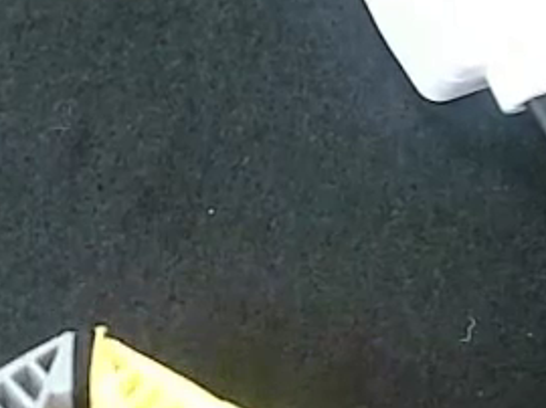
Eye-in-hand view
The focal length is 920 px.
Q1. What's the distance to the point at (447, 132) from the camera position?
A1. 170 millimeters

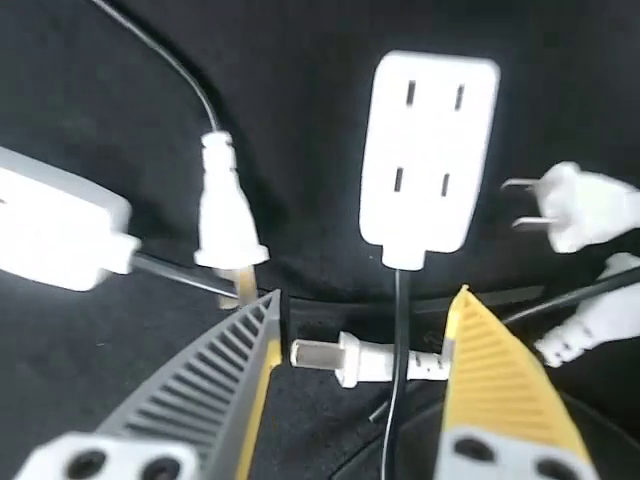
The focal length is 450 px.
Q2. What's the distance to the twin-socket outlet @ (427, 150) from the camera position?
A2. 117 millimeters

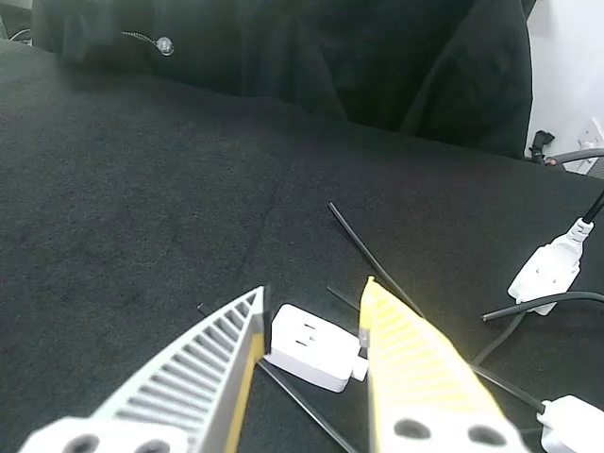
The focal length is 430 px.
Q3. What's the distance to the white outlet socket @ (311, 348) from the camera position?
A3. 226 millimeters

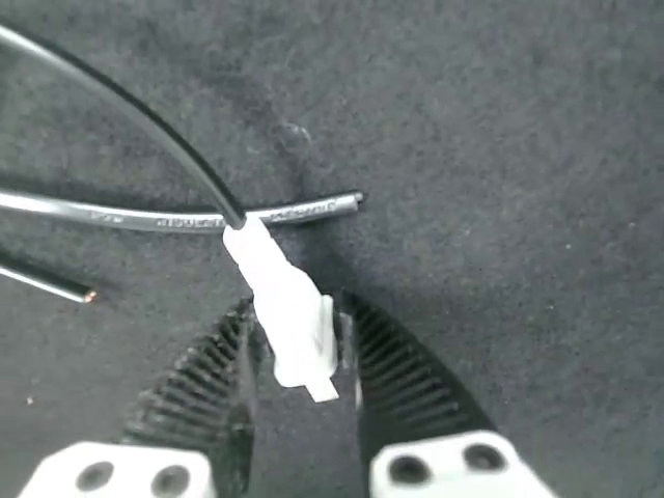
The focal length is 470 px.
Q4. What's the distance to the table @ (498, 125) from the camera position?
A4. 105 millimeters

